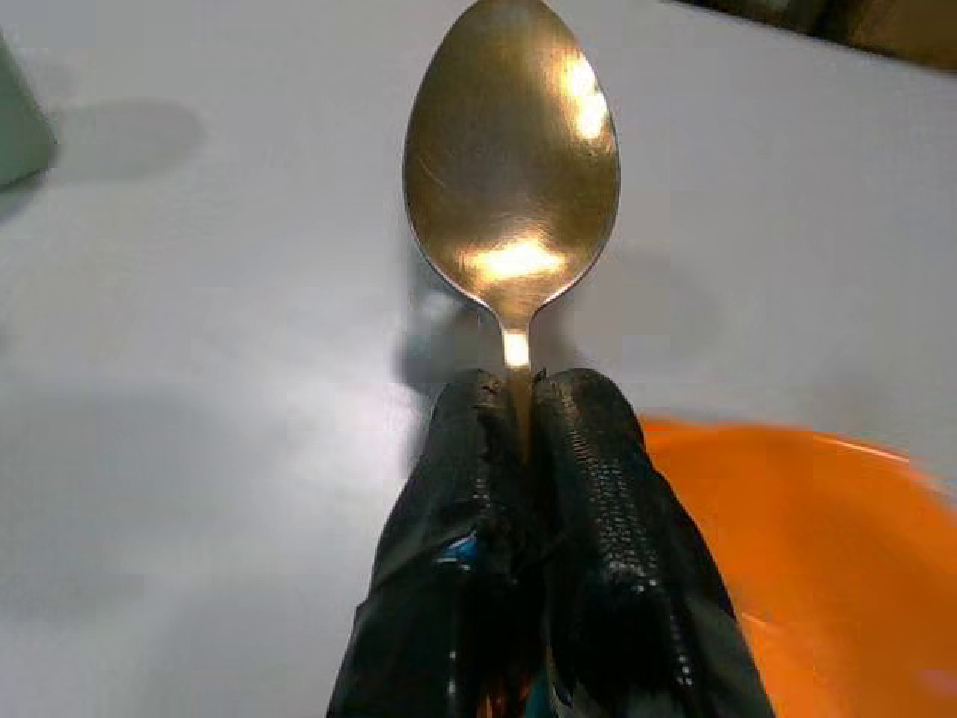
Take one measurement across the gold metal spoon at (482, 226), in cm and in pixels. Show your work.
Real size ≈ 4.1 cm
Opposite edges: (410, 226), (612, 226)
Size in the image = 612 - 410 = 202 px
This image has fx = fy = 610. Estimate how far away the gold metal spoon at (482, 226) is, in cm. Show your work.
Distance = focal length · real size / size in the image = 610 · 4.1 / 202 = 12.4 cm
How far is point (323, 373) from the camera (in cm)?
28.0
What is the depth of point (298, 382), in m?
0.28
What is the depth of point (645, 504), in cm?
6.4
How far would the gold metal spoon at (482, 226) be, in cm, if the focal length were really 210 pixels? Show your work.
Distance = focal length · real size / size in the image = 210 · 4.1 / 202 = 4.3 cm
